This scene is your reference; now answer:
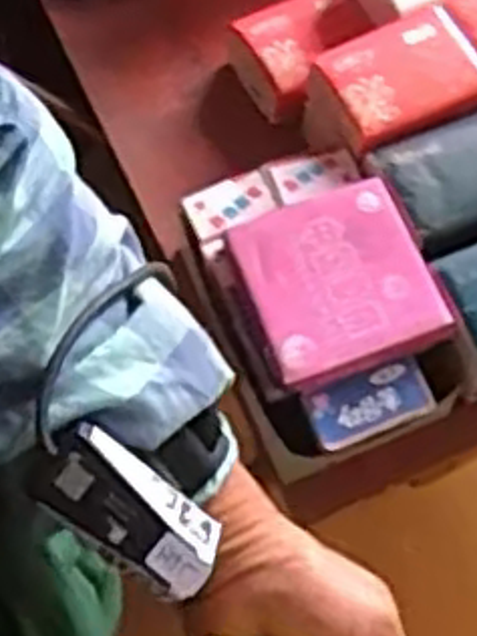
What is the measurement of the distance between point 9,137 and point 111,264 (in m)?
0.077

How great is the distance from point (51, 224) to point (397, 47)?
0.514m

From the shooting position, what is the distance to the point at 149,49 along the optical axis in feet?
3.152

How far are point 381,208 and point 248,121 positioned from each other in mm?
183

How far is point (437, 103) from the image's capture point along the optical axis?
841 millimetres

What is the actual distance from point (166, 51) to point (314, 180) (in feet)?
0.702

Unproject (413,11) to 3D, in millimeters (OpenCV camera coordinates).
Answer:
(140, -243, 876)

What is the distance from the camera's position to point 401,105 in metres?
0.833

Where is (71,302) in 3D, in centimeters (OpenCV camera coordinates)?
(-6.3, -0.6, 43.1)

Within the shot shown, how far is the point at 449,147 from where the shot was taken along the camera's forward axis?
83.6 centimetres

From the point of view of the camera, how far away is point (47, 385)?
43.3 centimetres

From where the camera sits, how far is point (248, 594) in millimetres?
472

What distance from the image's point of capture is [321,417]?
0.779 meters

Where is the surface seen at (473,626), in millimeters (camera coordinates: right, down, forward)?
(278, 359, 1404)

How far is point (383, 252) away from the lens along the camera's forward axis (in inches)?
31.60

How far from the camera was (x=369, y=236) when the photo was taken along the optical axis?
0.807 metres

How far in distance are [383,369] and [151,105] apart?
1.029 feet
